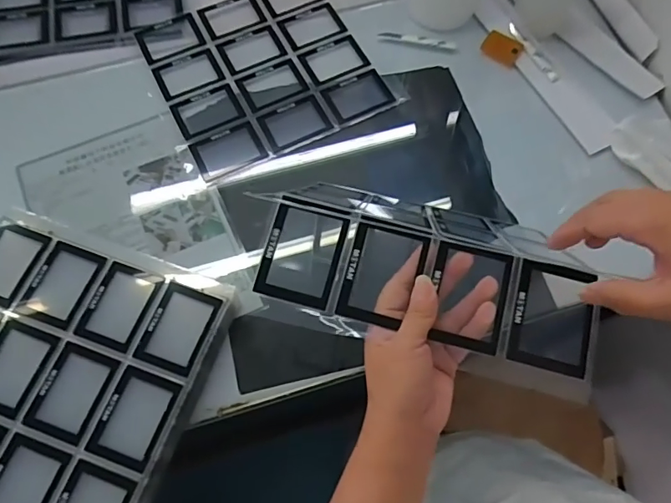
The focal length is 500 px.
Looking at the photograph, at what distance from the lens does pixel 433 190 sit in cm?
62.3

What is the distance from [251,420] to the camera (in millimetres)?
787

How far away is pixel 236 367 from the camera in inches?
21.26

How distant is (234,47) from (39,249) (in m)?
0.371

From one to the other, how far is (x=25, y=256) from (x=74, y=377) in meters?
0.145

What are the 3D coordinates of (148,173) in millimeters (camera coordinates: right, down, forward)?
(-232, -96, 624)

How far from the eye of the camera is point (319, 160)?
0.630 metres

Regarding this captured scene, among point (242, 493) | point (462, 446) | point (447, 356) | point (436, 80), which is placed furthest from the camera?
point (242, 493)

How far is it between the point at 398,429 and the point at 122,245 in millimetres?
384

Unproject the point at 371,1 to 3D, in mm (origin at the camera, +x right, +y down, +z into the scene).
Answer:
(53, -365, 743)

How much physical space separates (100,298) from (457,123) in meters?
0.475

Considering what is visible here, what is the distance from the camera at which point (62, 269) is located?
1.742 ft

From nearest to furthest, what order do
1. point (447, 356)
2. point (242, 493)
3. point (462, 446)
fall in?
1. point (447, 356)
2. point (462, 446)
3. point (242, 493)

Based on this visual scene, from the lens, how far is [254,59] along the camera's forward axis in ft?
2.282

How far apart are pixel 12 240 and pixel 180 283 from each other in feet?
0.614

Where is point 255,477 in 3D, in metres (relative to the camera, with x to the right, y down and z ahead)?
(-0.132, 0.371, 0.807)

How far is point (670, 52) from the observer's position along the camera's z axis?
2.153 feet

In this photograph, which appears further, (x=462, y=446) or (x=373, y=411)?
(x=462, y=446)

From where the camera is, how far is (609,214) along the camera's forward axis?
31.8cm

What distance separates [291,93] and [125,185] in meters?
0.243

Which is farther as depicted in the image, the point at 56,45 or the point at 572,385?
the point at 56,45

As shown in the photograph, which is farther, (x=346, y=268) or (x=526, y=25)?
(x=526, y=25)

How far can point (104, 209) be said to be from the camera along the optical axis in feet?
1.945
